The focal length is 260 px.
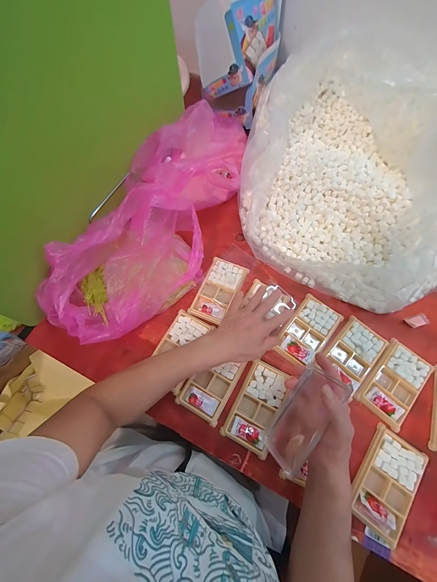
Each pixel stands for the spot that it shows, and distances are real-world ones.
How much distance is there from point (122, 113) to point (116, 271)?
0.33m

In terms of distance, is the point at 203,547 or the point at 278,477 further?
the point at 278,477

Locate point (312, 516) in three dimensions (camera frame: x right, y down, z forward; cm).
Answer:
(11.9, 28.6, 32.4)

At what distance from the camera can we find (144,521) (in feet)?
0.72

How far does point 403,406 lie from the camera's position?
1.390 ft

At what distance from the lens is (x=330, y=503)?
314 mm

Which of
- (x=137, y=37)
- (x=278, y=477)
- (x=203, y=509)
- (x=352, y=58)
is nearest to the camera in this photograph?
(x=203, y=509)

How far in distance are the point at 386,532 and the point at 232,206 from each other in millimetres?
633

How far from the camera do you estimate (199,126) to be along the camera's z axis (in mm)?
527

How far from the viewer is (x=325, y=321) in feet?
1.60

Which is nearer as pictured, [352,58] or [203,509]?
[203,509]

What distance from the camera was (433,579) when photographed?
0.35m

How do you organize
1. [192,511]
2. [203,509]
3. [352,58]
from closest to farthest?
[192,511] < [203,509] < [352,58]

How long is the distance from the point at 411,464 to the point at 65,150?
2.472ft

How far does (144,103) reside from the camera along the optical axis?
1.777 feet

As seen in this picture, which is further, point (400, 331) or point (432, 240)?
point (400, 331)

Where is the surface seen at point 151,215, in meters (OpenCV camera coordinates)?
(-0.114, -0.129, 0.435)

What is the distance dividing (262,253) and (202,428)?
34.3cm

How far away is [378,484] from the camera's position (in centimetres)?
38.9

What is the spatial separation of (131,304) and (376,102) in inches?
28.91

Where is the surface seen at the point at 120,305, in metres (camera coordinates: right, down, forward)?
(-0.173, 0.026, 0.448)

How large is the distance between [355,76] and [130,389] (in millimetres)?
838

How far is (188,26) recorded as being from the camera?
24.69 inches
